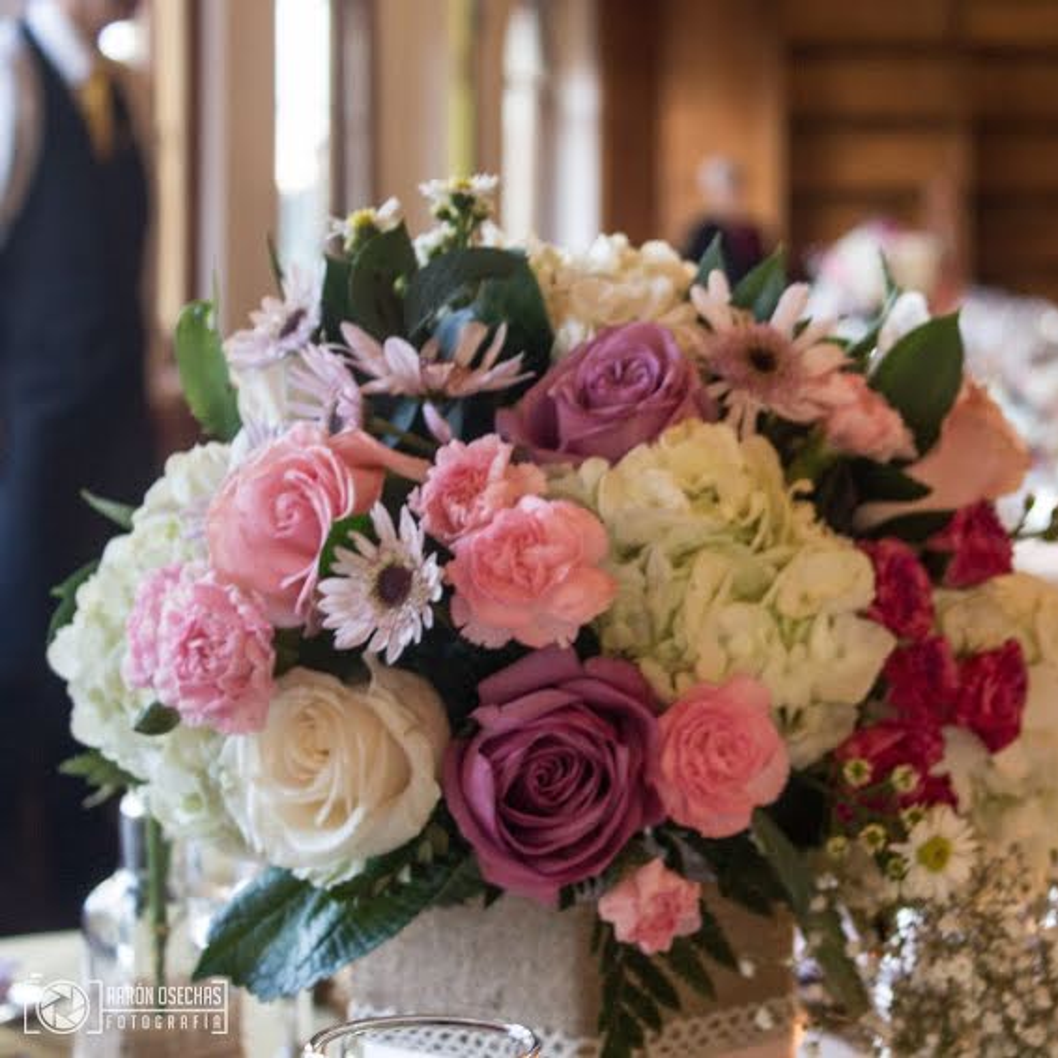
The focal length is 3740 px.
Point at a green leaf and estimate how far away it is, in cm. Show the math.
Position in the image: (316, 926)
Edge pixels: (193, 971), (481, 881)
Size in pixels = √((481 − 193)² + (971 − 881)²) = 302 px
True size ≈ 11.1 cm
Distance from the camera = focal length × true size / size in pixels = 3740 × 11.1 / 302 = 137.5 cm
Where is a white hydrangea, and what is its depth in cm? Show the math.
Position in the image: (107, 647)
Edge pixels: (171, 457), (174, 834)
Size in pixels = √((174 − 171)² + (834 − 457)²) = 377 px
True size ≈ 14.2 cm
Distance from the camera = focal length × true size / size in pixels = 3740 × 14.2 / 377 = 140.9 cm
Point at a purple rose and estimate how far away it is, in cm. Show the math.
Position in the image: (554, 771)
Edge pixels: (509, 890), (597, 658)
Size in pixels = √((597 − 509)² + (890 − 658)²) = 248 px
True size ≈ 8.9 cm
Distance from the camera = focal length × true size / size in pixels = 3740 × 8.9 / 248 = 134.2 cm
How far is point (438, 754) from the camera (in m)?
1.353
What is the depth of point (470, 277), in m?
1.424
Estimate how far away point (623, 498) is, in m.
1.350
